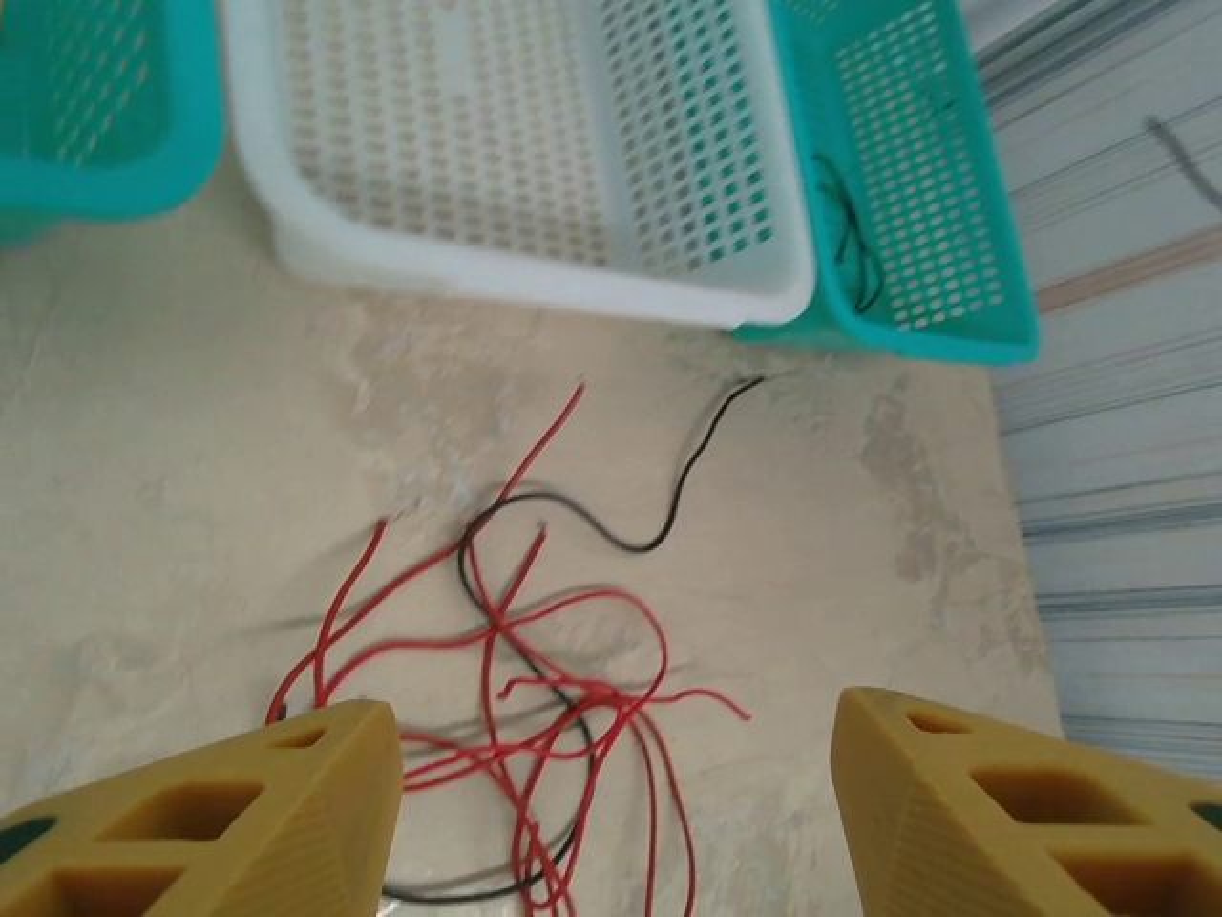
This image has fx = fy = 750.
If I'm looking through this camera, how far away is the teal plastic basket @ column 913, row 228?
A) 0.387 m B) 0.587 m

B)

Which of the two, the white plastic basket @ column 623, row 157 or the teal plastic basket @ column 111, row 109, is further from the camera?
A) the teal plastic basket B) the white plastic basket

B)

